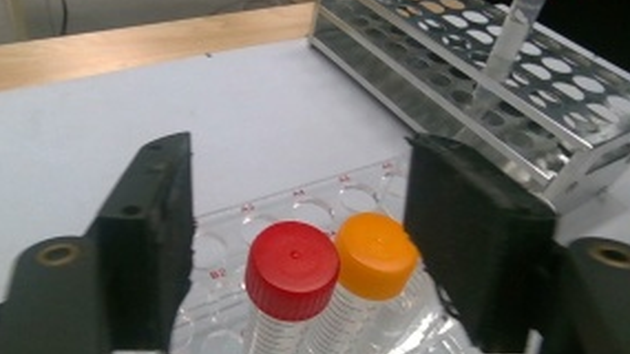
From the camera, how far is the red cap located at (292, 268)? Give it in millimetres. It's 103 millimetres away.
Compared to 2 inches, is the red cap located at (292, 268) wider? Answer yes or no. no
